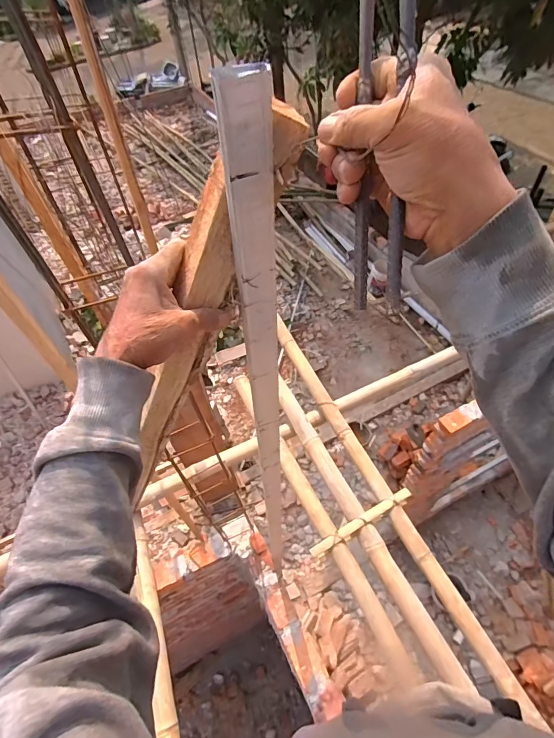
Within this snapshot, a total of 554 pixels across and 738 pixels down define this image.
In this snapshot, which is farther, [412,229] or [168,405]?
[168,405]

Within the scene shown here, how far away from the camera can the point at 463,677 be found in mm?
1120

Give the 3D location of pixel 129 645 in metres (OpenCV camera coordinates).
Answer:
(-0.109, 0.205, 0.293)

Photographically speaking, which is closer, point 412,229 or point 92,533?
point 412,229

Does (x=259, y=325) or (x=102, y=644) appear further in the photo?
(x=259, y=325)

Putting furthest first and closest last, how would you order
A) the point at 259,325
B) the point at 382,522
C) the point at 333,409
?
the point at 333,409 → the point at 382,522 → the point at 259,325

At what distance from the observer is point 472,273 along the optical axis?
252 mm

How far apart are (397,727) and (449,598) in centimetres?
109.9

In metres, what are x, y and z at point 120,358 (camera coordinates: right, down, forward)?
(-0.134, -0.009, 0.339)

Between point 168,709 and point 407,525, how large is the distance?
0.951 metres

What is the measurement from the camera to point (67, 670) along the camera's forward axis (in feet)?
0.831

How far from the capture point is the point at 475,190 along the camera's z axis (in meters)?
0.230

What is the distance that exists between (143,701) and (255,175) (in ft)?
1.356

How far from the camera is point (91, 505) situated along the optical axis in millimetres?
303

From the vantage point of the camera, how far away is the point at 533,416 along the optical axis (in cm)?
26.7

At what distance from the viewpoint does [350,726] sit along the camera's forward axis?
1.145ft

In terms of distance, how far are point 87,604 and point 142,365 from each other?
0.189 metres

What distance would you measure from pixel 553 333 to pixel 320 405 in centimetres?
149.9

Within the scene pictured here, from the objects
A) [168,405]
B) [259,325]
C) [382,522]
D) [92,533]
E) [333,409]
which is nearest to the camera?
[92,533]

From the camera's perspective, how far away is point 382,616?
1210 millimetres

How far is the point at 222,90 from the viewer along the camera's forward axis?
0.802 feet

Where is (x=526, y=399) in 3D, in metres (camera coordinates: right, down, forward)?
(0.166, 0.020, 0.263)

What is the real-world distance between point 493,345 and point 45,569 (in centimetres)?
34.3
